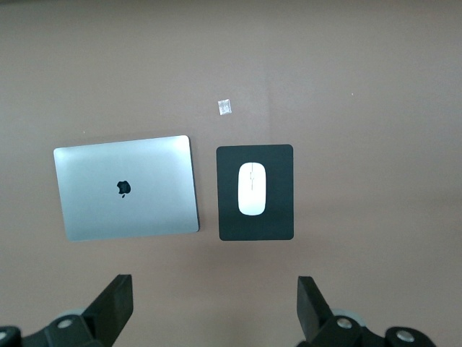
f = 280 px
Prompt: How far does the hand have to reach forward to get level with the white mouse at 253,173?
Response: 44.0 centimetres

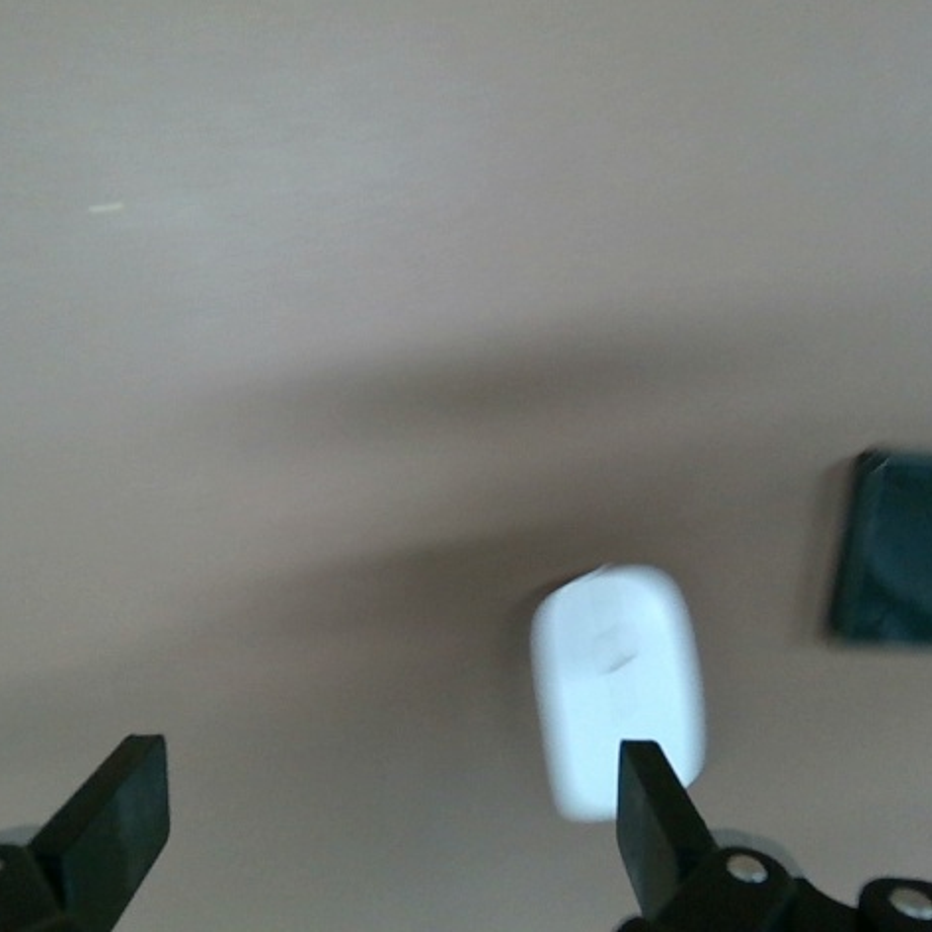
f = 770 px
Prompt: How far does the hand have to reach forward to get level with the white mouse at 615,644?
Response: 14.5 centimetres

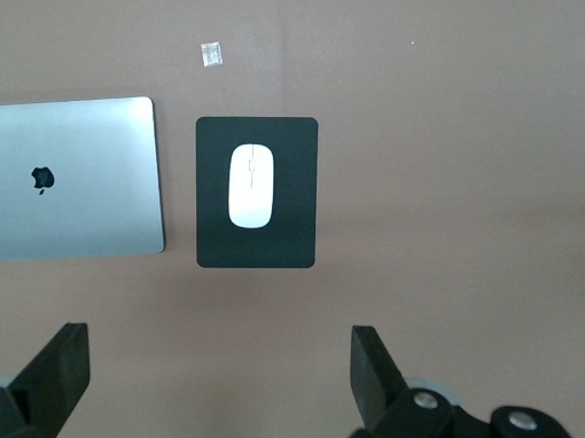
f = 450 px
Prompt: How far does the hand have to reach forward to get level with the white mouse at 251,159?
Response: 44.1 centimetres

